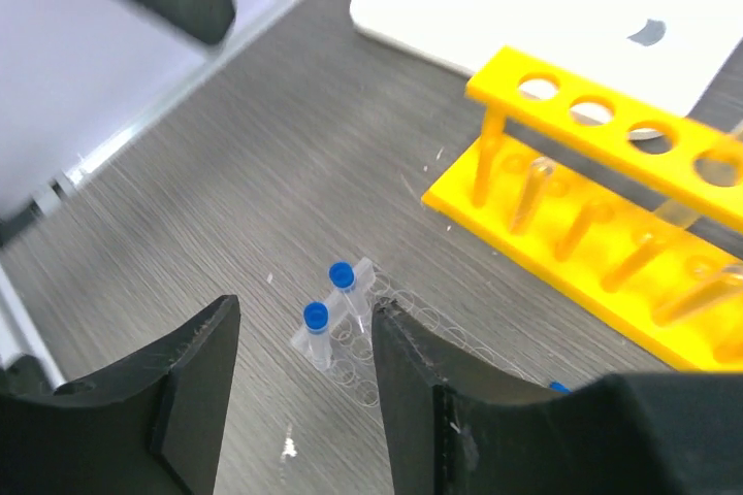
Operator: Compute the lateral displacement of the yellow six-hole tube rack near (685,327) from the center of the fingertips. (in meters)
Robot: The arm's lateral step to align the jaws with the yellow six-hole tube rack near (685,327) is 0.217 meters right.
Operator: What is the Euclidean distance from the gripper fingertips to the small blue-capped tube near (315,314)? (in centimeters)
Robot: Right now, the small blue-capped tube near (315,314) is 8.3 centimeters from the gripper tips.
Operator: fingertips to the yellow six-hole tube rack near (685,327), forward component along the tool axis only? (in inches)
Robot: Only counting the approach direction, the yellow six-hole tube rack near (685,327) is forward of the fingertip plane by 1.8 inches.
